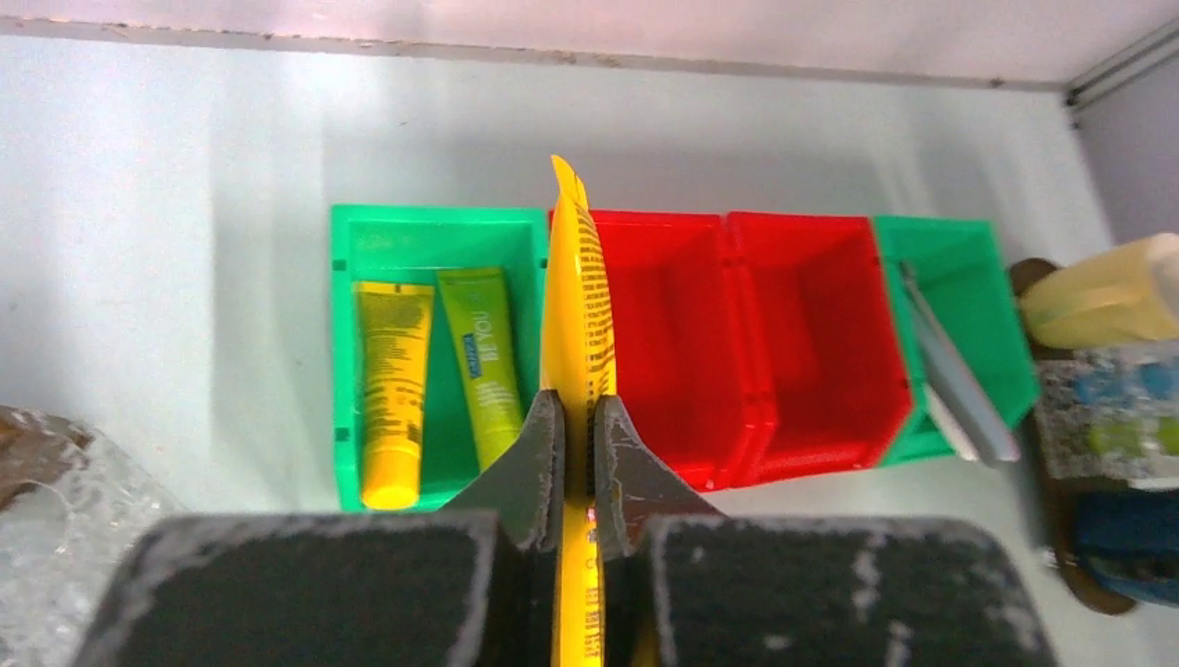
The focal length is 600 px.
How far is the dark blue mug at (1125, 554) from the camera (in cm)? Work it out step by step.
Physical size ≈ 7.7 cm
Endpoints: (1125, 492), (1125, 595)
Size in the image = 595 − 492 = 103 px
Distance = focal length × physical size / size in the image = 600 × 7.7 / 103 = 44.9 cm
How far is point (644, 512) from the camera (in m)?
0.078
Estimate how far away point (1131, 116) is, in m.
0.674
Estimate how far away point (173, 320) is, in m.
0.355
